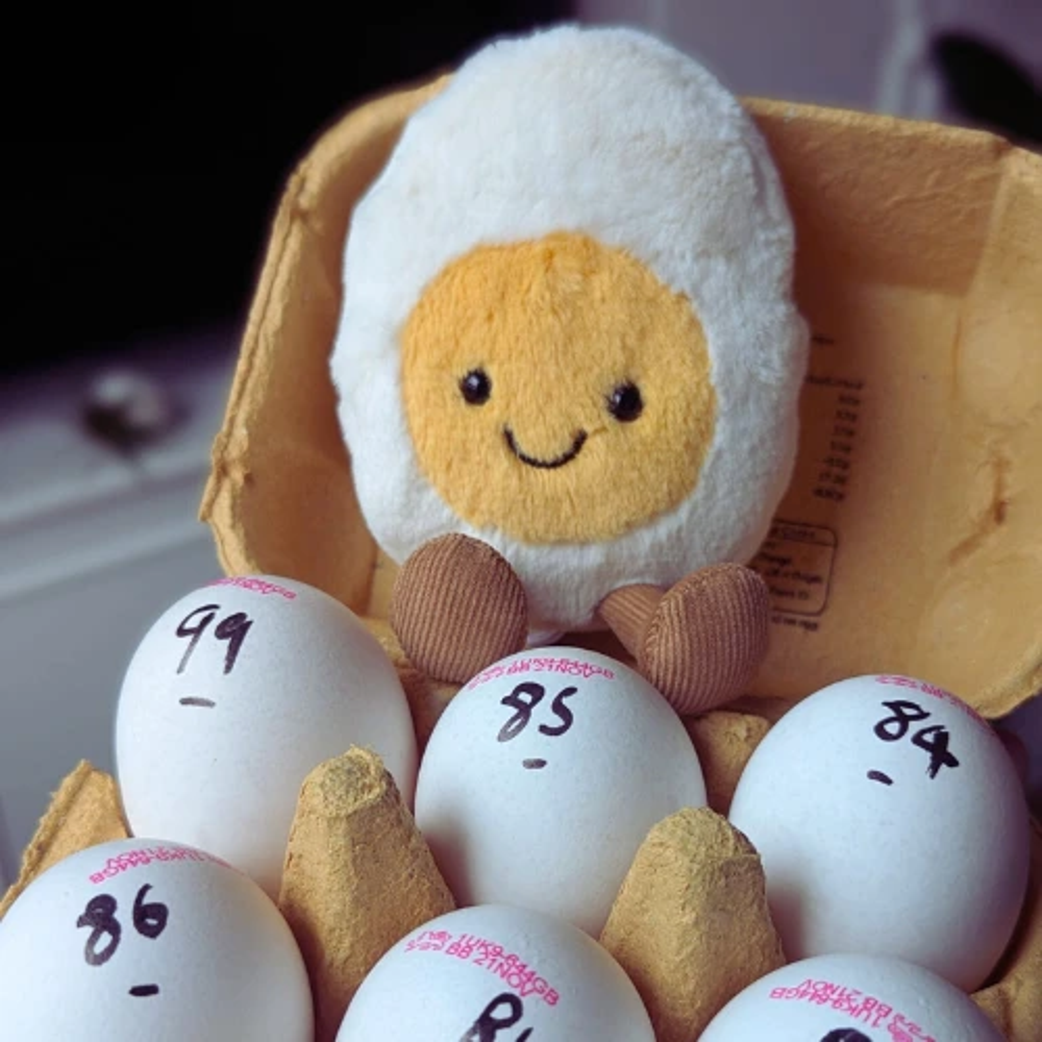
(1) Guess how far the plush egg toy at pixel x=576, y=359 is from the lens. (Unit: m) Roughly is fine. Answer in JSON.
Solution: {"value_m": 0.31}
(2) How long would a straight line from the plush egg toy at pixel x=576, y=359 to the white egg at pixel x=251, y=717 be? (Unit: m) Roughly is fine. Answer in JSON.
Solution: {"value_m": 0.08}
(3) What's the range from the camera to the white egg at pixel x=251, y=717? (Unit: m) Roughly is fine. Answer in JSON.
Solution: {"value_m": 0.28}
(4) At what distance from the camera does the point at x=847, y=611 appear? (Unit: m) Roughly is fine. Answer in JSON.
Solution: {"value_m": 0.34}
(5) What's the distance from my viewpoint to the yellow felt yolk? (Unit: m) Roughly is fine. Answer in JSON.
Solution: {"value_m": 0.31}
